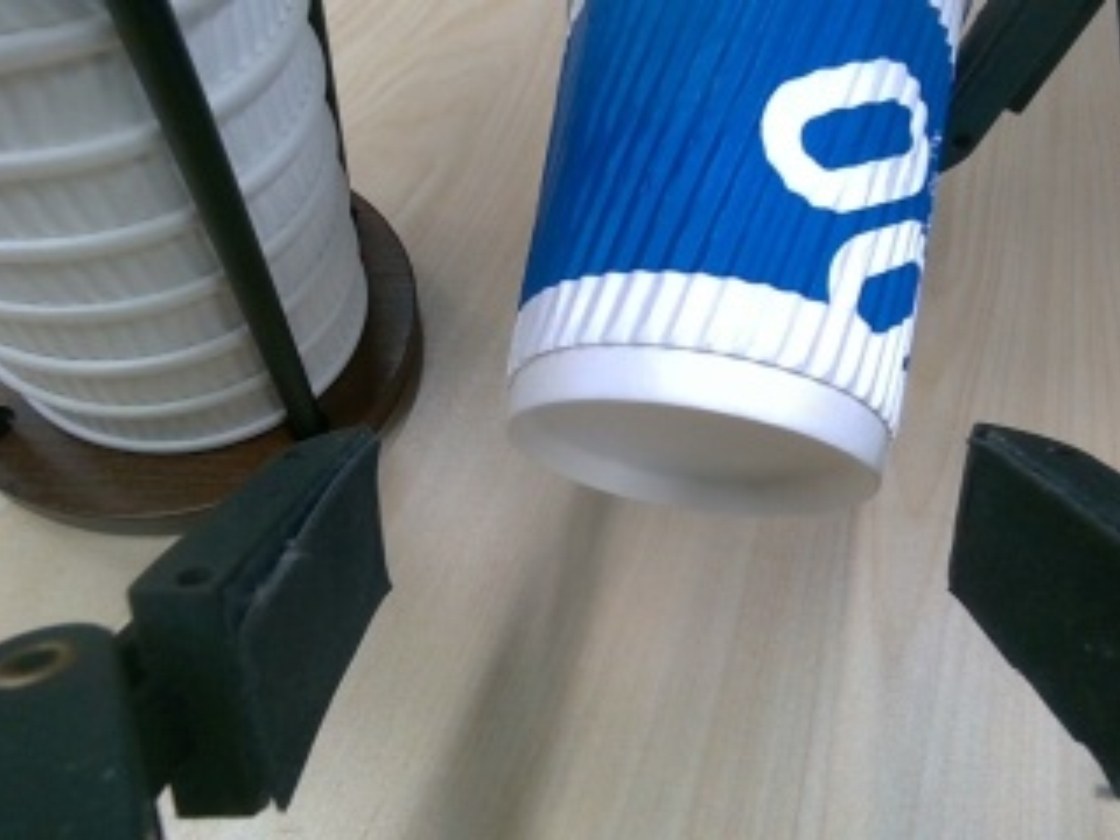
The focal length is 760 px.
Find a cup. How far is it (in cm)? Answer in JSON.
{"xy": [715, 327], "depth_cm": 9.1}
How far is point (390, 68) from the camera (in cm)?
25.2
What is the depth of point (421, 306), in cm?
20.2
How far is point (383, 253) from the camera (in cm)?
19.4
